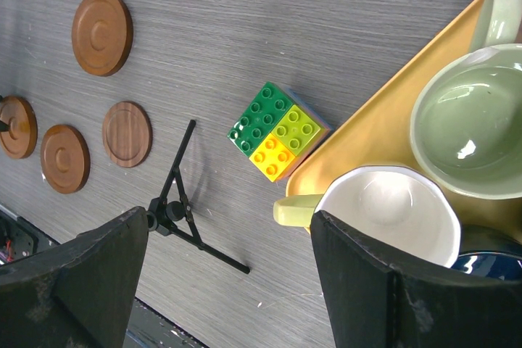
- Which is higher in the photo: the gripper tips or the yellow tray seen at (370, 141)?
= the yellow tray seen at (370, 141)
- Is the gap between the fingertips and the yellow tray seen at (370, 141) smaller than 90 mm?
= no
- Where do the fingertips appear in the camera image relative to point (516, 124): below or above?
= below
